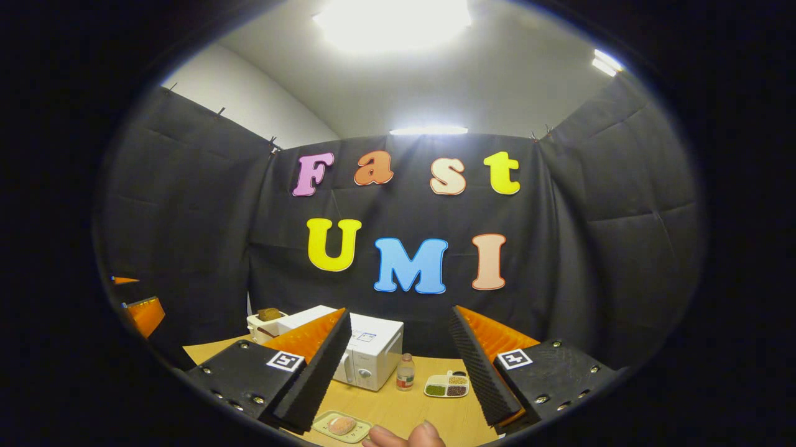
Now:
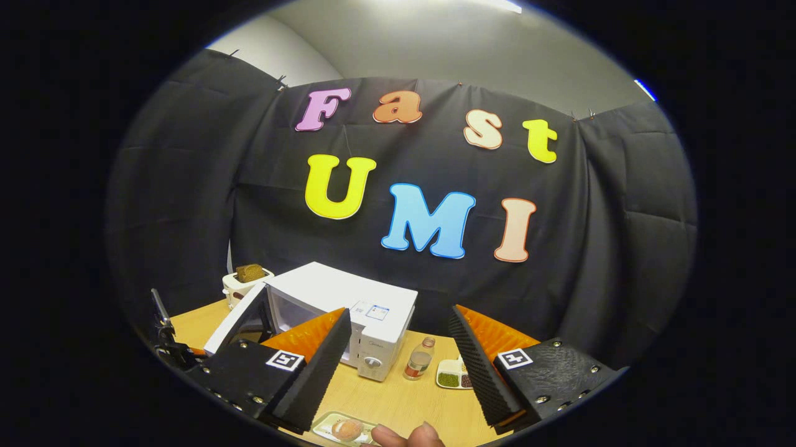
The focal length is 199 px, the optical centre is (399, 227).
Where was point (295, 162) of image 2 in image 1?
[297, 225]
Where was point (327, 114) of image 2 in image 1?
[317, 180]
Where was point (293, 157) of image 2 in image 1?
[294, 220]
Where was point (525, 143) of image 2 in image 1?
[487, 180]
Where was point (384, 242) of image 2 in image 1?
[376, 286]
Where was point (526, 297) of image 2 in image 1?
[511, 318]
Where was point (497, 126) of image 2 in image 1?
[460, 171]
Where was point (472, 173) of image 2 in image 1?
[442, 219]
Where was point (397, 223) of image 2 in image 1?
[385, 270]
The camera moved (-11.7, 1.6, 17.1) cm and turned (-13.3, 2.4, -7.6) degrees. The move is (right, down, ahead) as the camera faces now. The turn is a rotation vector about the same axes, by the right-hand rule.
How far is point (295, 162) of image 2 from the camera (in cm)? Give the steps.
Match in image 1: (297, 225)
Lens distortion: too large to triangulate
Depth by eye ≈ 83.3 cm
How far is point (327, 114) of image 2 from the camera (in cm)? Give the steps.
Match in image 1: (317, 180)
Lens distortion: too large to triangulate
Depth by eye ≈ 82.2 cm
